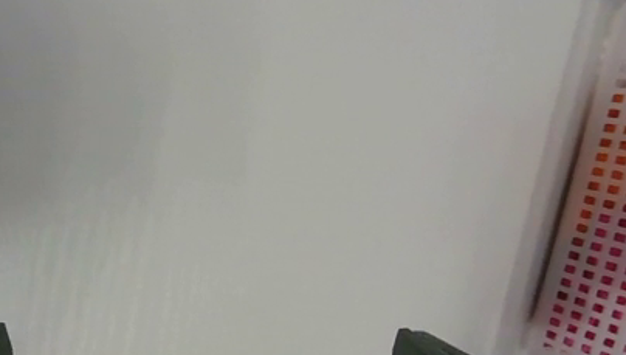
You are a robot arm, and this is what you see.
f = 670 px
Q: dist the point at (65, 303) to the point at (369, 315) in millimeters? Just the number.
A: 177
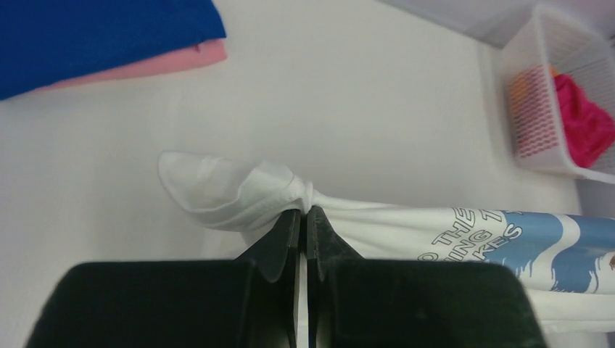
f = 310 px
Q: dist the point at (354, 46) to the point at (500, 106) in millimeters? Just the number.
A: 357
